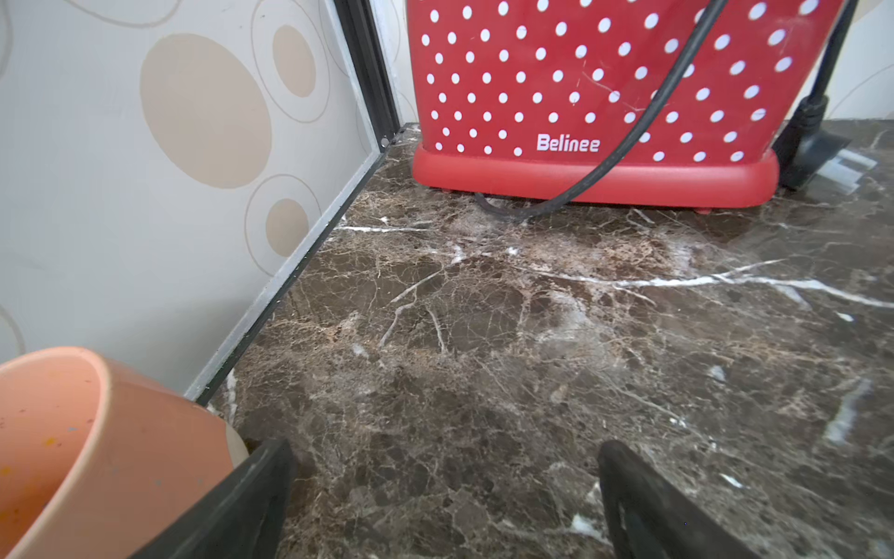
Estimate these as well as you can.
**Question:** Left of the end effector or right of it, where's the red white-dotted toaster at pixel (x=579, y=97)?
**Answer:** Easy: right.

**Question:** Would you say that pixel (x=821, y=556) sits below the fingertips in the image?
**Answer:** Yes.

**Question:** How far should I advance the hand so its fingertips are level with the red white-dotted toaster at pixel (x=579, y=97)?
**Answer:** 6.8in along the approach axis.

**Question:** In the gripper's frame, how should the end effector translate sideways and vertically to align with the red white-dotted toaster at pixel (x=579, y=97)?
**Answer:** Go 3.6in right and 3.8in up.

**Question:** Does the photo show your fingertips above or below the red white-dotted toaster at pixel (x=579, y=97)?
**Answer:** The fingertips appear below the red white-dotted toaster at pixel (x=579, y=97) in the photo.

